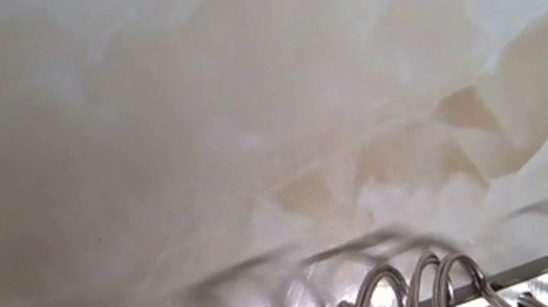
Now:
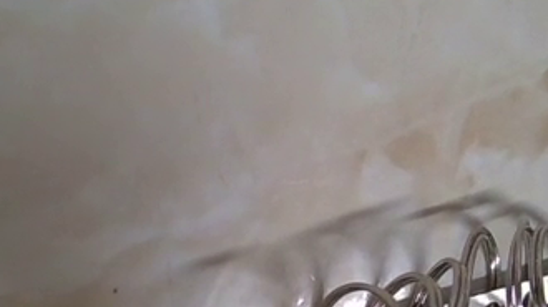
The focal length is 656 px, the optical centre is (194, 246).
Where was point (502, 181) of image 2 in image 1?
[405, 215]
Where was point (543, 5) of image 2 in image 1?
[430, 37]
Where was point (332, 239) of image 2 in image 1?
[227, 290]
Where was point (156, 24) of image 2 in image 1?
[14, 99]
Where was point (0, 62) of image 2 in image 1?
out of view
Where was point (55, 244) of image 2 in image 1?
out of view
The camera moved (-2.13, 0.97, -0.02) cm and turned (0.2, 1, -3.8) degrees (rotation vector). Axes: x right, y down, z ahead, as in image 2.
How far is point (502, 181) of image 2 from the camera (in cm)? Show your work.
Match in image 1: (405, 215)
Lens distortion: small
Corrected for the turn = (405, 215) rotated by (-0.2, -1, 3.8) degrees = (394, 231)
Parallax in x = 394 - 502 = -108 px
Pixels from centre = 394 - 194 = 200 px
Depth = (focal length * move right - pixels from centre * move ahead) / parallax = (656 * (-2.13) - 200 * (-0.02)) / (-108) = (-1397.28 - (-4)) / (-108) = -1393.28 / (-108) = 12.9 cm
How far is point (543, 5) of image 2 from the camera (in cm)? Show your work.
Match in image 1: (430, 37)
Lens distortion: small
Corrected for the turn = (430, 37) rotated by (-0.2, -1, 3.8) degrees = (430, 56)
Parallax in x = 430 - 543 = -113 px
Pixels from centre = 430 - 194 = 236 px
Depth = (focal length * move right - pixels from centre * move ahead) / parallax = (656 * (-2.13) - 236 * (-0.02)) / (-113) = (-1397.28 - (-4.72)) / (-113) = -1392.56 / (-113) = 12.3 cm
